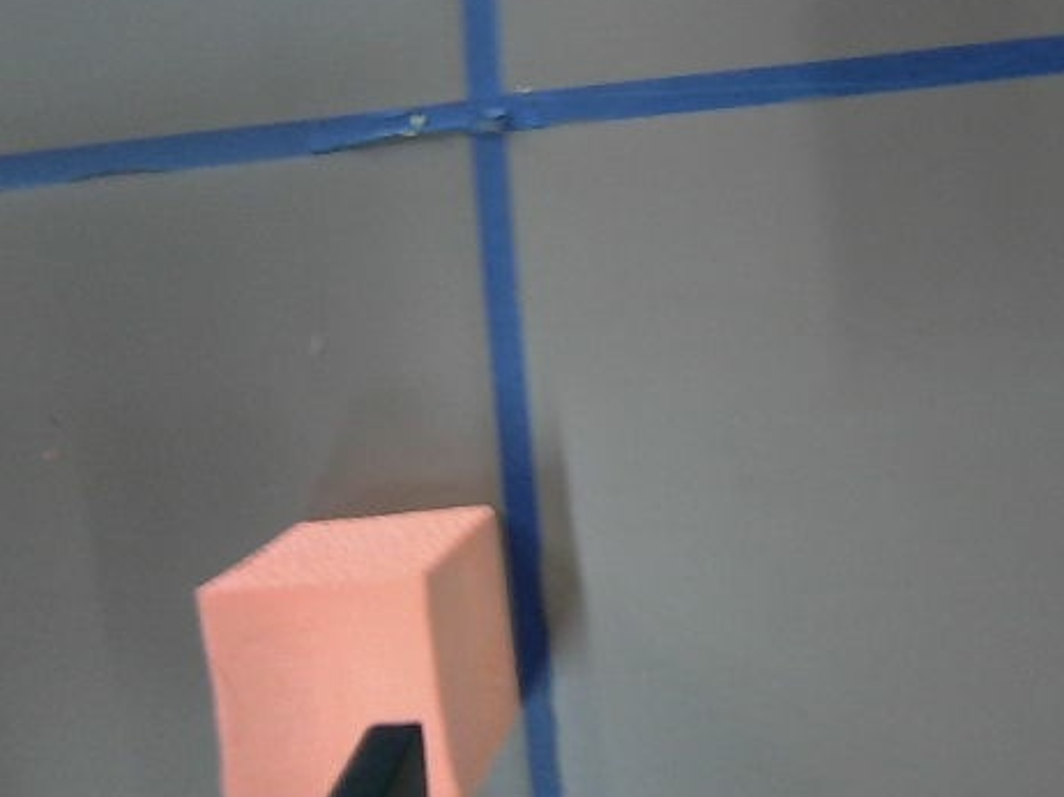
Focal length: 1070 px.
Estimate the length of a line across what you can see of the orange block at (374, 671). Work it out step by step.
Physical size ≈ 8.0 cm
Opposite edges: (215, 688), (513, 657)
Apparent size = √((513 - 215)² + (688 - 657)²) = 300 px
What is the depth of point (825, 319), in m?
0.295
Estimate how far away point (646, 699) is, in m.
0.312
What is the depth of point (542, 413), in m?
0.304
